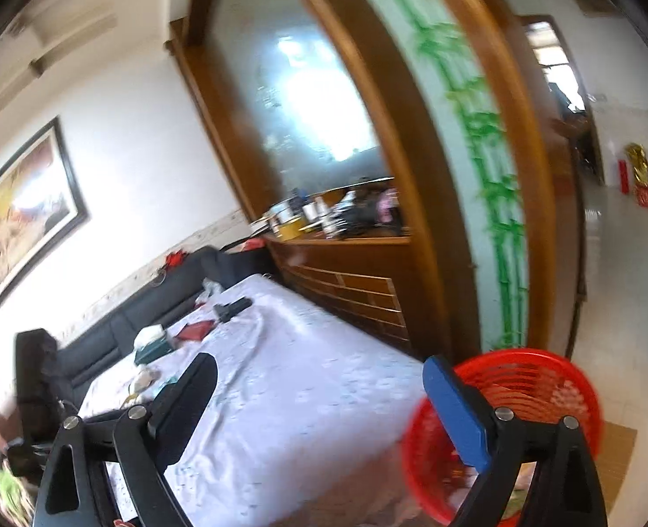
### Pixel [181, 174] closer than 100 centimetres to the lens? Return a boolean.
False

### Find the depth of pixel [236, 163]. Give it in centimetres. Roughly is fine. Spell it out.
One hundred forty-six centimetres

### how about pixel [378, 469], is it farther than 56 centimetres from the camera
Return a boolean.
False

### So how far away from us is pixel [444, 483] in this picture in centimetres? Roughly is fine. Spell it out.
Nineteen centimetres

